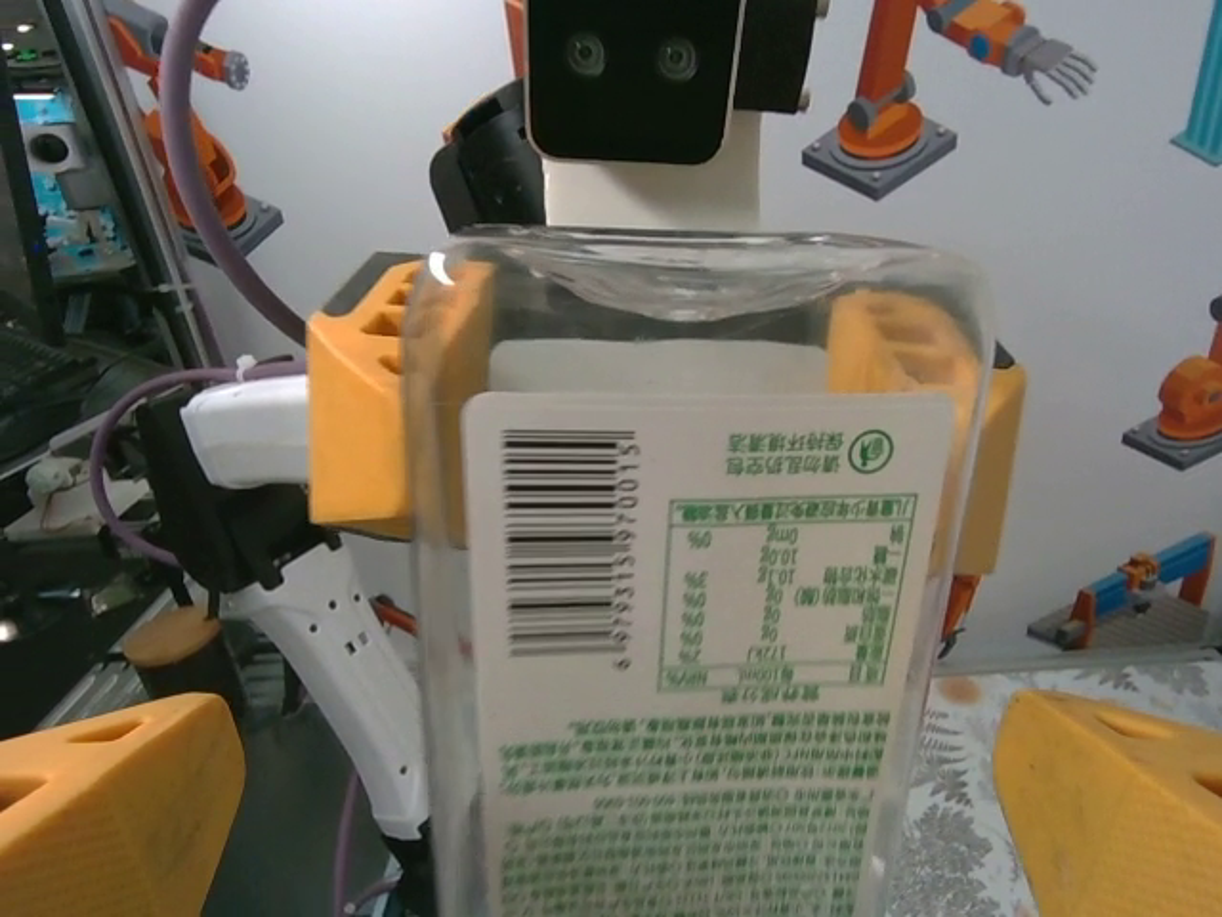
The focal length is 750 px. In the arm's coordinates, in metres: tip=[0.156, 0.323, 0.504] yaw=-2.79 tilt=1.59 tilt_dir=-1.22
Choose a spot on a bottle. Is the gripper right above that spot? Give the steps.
Bottle: at (709, 633)
Going straight down, the gripper lands at: (617, 731)
Error right in the picture ≈ 0.012 m
Error up in the picture ≈ 0.000 m
Picture right, in the arm's axes = (cos(yaw), sin(yaw)) = (cos(-2.79), sin(-2.79)) = (-0.939, -0.344)
Picture up, in the arm's axes = (-sin(yaw), cos(yaw)) = (0.344, -0.939)
Move = error right · picture right + error up · picture up = 0.012 · (-0.939, -0.344) + 0.000 · (0.344, -0.939) = (-0.011, -0.004) m
New position = tip + move = (0.156, 0.323) + (-0.011, -0.004) = (0.145, 0.319) m
Length of the move = √((-0.011)² + (-0.004)²) = 0.012 m
Lined up (within 0.02 m)? 0.012 < 0.02, so yes
